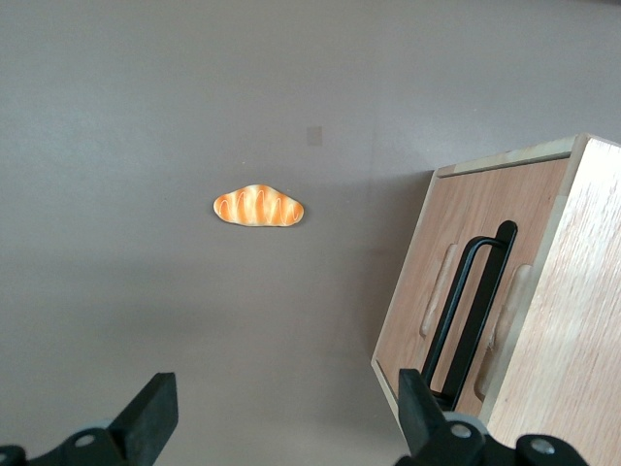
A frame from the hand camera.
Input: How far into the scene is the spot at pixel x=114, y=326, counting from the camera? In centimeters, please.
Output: Around 61.6 centimeters.
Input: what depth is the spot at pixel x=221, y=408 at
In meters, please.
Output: Around 0.637 meters.
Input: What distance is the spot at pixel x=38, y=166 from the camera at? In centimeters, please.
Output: Around 58.7 centimeters.
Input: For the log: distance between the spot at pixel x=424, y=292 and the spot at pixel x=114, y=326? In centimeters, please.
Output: Around 49.4 centimeters.
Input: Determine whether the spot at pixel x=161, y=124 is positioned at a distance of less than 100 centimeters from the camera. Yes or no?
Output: Yes.
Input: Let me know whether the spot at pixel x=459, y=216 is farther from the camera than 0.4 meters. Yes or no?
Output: Yes.
